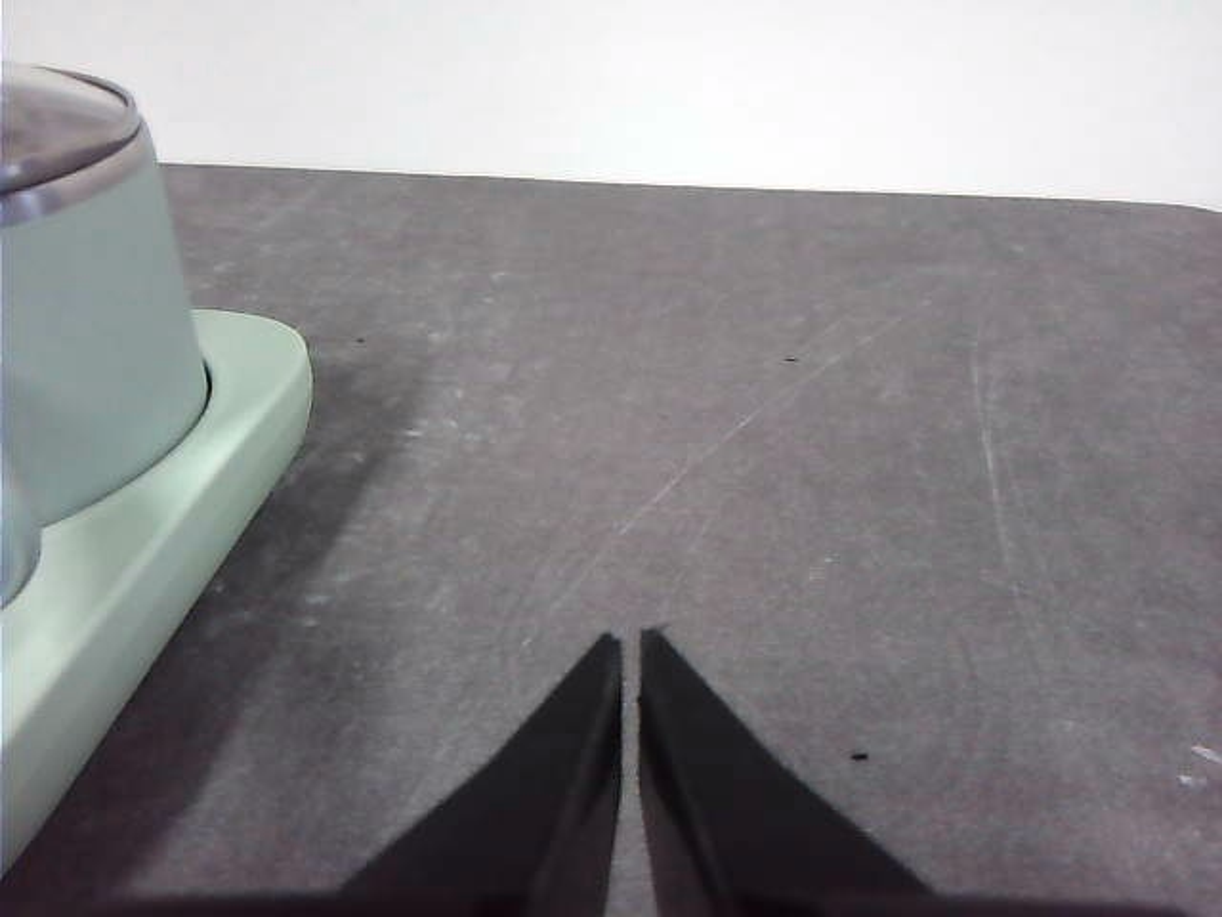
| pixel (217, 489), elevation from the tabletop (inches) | 2.0 |
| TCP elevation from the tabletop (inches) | 4.6 |
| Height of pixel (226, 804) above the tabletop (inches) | 0.0 |
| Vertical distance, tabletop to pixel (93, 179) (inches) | 5.5 |
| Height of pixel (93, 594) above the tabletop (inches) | 2.2 |
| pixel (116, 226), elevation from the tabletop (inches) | 5.0 |
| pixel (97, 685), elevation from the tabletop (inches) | 1.6 |
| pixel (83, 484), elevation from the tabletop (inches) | 2.5 |
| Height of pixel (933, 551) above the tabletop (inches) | 0.0 |
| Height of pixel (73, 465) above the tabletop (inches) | 2.7 |
